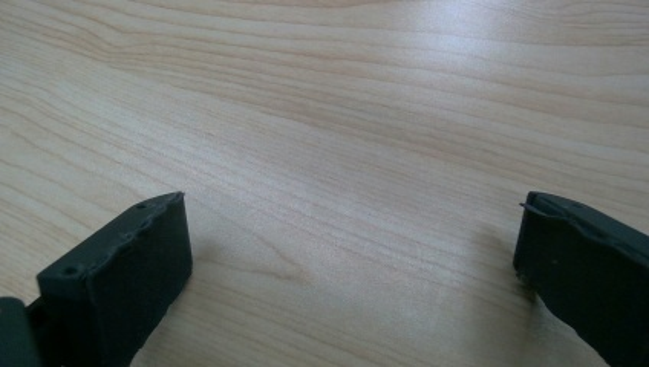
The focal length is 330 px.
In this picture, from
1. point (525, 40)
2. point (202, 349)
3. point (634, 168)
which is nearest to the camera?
point (202, 349)

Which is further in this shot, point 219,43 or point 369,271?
point 219,43

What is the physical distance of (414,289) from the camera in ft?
0.30

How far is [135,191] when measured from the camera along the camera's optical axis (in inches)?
4.20

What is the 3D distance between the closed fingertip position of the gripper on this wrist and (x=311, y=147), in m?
0.02

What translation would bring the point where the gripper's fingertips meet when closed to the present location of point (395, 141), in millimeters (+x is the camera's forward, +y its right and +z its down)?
(1, 16, -21)

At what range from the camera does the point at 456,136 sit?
11.4cm

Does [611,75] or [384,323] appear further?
[611,75]

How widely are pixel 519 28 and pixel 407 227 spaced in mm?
104

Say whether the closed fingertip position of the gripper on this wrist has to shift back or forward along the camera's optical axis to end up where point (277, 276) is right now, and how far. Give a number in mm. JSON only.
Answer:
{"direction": "back", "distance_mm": 18}

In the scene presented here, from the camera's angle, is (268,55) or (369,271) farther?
(268,55)

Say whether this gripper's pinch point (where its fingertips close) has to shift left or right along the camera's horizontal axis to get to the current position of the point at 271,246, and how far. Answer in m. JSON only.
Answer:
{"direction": "left", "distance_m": 0.024}

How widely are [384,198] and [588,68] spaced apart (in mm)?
99

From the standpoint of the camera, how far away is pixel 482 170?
108 millimetres

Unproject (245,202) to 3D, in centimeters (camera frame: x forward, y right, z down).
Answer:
(10.5, -2.5, 0.6)

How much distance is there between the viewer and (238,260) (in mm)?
96

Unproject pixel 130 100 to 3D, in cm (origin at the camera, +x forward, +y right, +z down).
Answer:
(12.4, -7.2, -3.1)

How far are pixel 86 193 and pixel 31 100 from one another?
52 mm

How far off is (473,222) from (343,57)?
0.08m

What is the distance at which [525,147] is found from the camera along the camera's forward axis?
0.11 m

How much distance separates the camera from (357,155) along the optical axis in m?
0.11

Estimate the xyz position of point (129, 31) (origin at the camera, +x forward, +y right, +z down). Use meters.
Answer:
(0.142, -0.084, -0.065)

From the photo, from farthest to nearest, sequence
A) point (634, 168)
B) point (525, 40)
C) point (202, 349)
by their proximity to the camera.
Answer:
point (525, 40)
point (634, 168)
point (202, 349)

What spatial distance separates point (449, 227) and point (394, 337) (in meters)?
0.04

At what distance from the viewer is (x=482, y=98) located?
12.2 centimetres

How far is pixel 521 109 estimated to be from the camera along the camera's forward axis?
0.12 m
